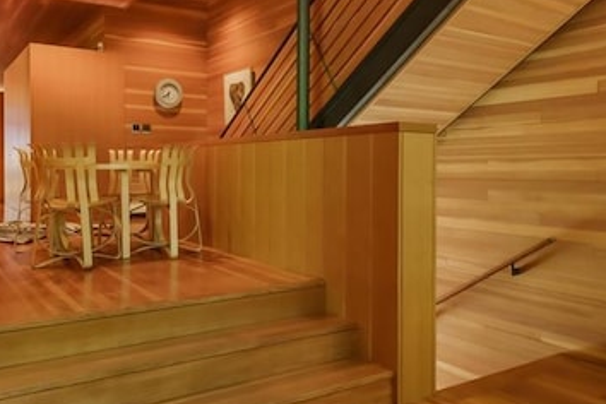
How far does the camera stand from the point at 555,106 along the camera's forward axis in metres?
4.44

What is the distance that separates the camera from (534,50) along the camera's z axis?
4.54 m

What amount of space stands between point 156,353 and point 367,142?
1488 millimetres

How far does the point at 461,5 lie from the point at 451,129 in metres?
1.65

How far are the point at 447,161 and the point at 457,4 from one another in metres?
1.83

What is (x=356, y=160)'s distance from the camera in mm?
3090

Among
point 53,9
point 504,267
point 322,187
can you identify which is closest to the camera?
point 322,187

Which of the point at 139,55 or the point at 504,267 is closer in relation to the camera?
the point at 504,267

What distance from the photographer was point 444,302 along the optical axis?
5341 millimetres

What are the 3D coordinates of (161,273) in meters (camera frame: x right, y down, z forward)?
(-0.91, 0.45, 3.60)

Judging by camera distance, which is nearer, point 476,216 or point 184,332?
point 184,332

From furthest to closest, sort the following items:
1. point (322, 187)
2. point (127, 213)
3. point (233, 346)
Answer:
point (127, 213) > point (322, 187) > point (233, 346)

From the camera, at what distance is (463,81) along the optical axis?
462 centimetres

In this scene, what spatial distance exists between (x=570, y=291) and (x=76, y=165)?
3.65 m

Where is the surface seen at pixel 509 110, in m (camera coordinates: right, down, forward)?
(1.68, -0.75, 4.76)

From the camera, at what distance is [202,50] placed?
8044 millimetres

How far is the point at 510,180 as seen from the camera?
15.6 feet

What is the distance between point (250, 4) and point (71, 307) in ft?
17.6

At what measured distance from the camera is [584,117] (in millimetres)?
4252

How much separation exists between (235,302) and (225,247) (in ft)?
5.05

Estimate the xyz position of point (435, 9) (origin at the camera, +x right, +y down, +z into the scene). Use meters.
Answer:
(0.85, -1.24, 3.71)

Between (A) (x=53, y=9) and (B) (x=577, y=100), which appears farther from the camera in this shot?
(A) (x=53, y=9)

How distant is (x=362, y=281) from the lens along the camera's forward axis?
3.11 meters
